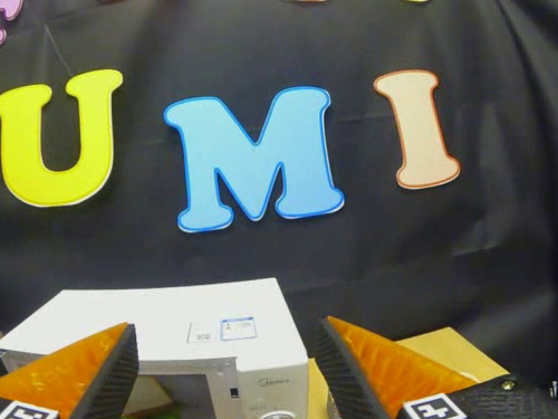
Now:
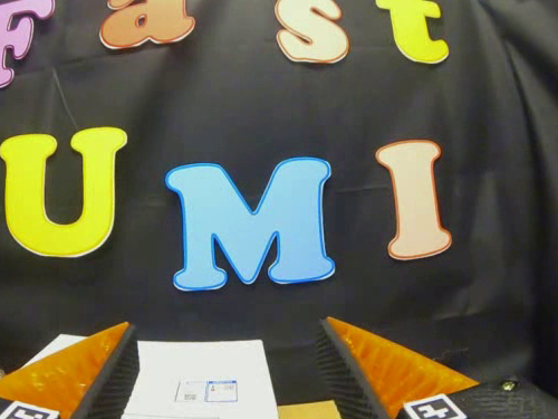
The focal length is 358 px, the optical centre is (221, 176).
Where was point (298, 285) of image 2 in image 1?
[308, 219]
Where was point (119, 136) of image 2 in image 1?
[115, 77]
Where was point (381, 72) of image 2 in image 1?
[370, 9]
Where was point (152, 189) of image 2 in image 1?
[151, 127]
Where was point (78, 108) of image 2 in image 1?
[72, 57]
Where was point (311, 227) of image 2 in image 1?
[316, 157]
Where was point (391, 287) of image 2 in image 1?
[403, 219]
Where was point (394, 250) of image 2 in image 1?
[403, 179]
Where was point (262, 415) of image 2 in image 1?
[287, 352]
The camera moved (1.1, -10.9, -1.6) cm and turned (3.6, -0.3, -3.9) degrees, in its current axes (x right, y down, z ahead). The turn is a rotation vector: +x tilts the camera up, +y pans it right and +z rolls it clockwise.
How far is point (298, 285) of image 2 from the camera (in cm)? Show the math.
Match in image 1: (308, 219)
Lens distortion: too large to triangulate
Estimated depth ~ 74.6 cm
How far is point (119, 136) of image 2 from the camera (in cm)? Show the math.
Match in image 1: (115, 77)
Lens distortion: too large to triangulate
Estimated depth ~ 74.9 cm
